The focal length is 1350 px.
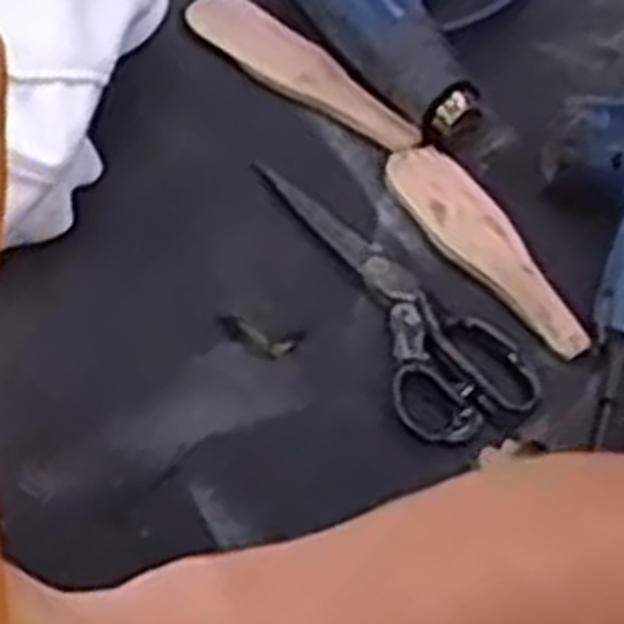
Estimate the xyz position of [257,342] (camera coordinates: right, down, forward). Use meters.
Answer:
(-0.036, 0.020, 0.901)

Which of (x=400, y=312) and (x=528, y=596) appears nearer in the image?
(x=528, y=596)

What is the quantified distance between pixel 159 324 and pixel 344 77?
0.870 ft

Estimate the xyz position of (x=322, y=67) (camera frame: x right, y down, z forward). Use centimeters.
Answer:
(0.8, -18.4, 103.8)

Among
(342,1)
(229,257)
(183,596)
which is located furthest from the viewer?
(342,1)

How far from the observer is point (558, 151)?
3.137ft

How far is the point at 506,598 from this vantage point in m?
0.367

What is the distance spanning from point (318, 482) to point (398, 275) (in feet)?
0.539

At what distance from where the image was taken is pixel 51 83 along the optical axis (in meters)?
0.908

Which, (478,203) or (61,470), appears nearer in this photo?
(61,470)

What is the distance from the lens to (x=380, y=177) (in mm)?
1005

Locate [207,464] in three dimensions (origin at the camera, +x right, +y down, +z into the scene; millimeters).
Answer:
(-65, 94, 832)

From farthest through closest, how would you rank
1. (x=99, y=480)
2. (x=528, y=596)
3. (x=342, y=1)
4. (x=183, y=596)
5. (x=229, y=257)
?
(x=342, y=1), (x=229, y=257), (x=99, y=480), (x=528, y=596), (x=183, y=596)

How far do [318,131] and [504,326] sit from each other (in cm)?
22.9

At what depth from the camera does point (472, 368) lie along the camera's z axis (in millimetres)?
869

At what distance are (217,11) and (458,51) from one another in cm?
20.1

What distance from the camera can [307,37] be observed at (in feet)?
3.511

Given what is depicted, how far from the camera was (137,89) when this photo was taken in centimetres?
100.3

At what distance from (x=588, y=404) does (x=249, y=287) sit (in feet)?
0.783

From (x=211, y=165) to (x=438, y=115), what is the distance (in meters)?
0.168

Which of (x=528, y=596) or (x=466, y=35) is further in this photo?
(x=466, y=35)

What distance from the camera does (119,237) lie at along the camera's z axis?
937 mm

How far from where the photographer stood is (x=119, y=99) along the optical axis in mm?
993
